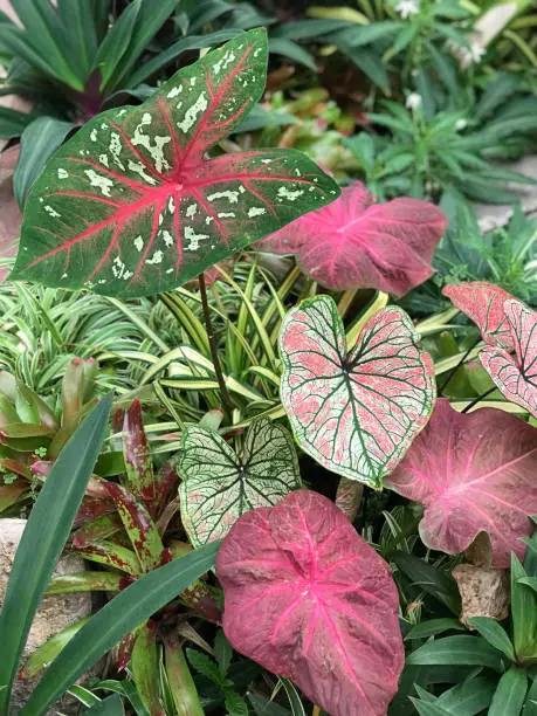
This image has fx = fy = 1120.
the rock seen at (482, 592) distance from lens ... 1061 mm.
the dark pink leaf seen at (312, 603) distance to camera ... 975 mm.
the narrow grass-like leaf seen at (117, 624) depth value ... 947 mm.
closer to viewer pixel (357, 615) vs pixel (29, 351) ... Pixel (357, 615).
